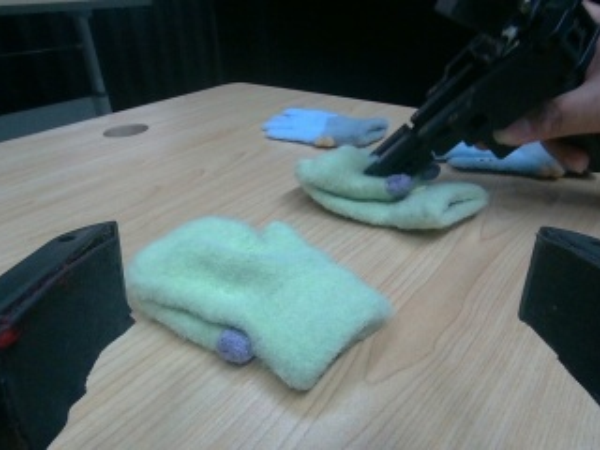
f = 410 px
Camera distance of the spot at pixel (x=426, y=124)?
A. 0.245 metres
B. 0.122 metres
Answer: A
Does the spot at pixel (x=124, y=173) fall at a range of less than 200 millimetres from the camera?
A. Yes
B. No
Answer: B
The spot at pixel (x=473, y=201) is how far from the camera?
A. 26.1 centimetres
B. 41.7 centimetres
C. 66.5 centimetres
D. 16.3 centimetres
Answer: A
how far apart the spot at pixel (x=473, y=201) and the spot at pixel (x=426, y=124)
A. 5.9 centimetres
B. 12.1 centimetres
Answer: A
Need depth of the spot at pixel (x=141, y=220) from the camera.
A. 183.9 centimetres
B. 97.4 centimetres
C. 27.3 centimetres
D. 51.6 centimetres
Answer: C
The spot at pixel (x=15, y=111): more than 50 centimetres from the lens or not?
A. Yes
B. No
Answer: A
